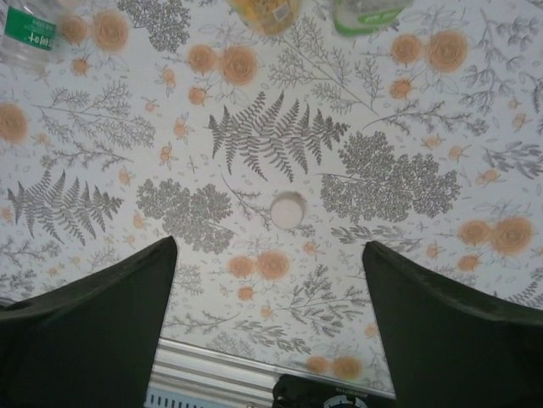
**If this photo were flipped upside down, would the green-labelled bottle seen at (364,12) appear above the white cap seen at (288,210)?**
No

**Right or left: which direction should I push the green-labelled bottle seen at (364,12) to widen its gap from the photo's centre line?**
Right

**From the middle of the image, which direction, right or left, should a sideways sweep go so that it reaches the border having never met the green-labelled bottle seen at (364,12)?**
Left

